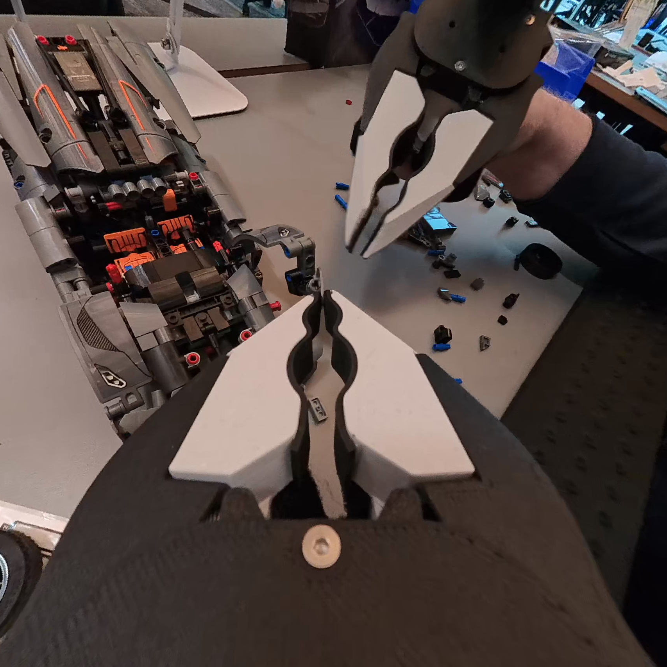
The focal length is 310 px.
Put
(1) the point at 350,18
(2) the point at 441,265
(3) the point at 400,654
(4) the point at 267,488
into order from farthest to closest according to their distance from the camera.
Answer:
(1) the point at 350,18
(2) the point at 441,265
(4) the point at 267,488
(3) the point at 400,654

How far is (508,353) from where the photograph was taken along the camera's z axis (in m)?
0.284

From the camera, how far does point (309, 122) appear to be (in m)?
0.401

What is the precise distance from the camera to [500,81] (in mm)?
173

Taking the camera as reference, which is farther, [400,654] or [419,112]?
[419,112]

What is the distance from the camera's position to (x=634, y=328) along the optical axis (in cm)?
31.7

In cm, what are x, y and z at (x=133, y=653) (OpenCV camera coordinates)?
(-2.5, 4.0, 3.9)

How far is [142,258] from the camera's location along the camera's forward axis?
0.678 ft

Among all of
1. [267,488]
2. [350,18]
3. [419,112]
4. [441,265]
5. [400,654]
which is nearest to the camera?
[400,654]

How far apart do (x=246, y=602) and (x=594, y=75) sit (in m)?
1.888

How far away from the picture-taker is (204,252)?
7.73 inches

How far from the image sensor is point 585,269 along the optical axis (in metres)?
0.385

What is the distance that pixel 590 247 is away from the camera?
0.318 meters

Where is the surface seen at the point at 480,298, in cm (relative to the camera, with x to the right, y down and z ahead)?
(14.2, -3.5, 31.2)

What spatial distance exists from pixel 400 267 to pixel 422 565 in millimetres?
281

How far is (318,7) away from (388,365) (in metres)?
0.593

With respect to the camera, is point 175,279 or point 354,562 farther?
point 175,279

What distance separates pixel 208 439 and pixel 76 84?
0.242 m

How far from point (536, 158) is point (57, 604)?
1.160 ft

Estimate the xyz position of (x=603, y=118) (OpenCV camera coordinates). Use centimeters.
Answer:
(114.4, -92.0, 136.3)

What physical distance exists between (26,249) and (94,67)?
129 mm

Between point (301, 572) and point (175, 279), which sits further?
point (175, 279)

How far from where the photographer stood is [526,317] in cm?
31.5
